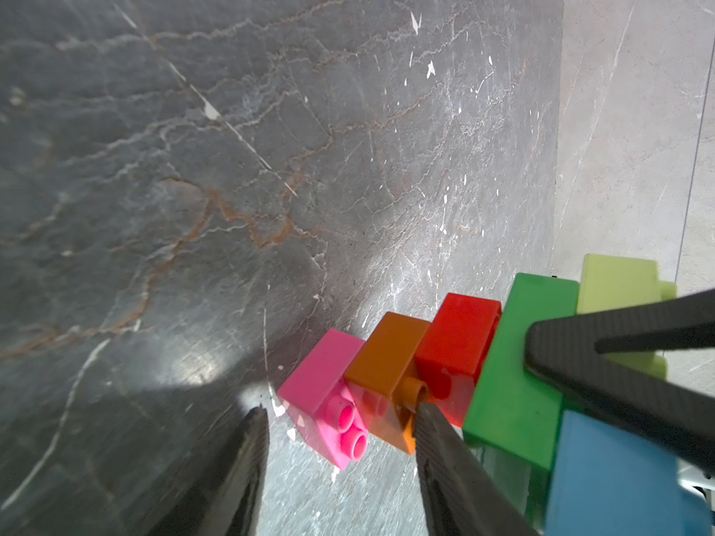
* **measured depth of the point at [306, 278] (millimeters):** 110
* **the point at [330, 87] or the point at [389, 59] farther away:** point at [389, 59]
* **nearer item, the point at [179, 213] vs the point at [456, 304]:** point at [179, 213]
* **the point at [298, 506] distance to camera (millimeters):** 119
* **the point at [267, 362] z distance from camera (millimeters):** 100
